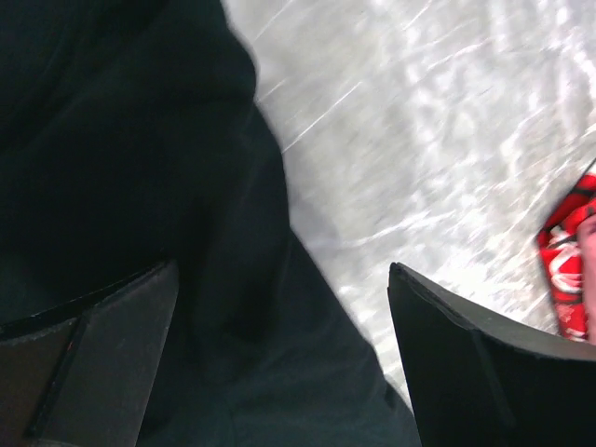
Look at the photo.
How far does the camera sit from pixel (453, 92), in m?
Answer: 0.182 m.
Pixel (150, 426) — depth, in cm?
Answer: 17.4 cm.
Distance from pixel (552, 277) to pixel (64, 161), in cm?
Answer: 34.6 cm.
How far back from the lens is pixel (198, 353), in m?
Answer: 0.174 m.
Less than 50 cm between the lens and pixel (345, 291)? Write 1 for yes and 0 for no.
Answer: 1
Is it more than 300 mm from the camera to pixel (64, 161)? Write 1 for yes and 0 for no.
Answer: 0
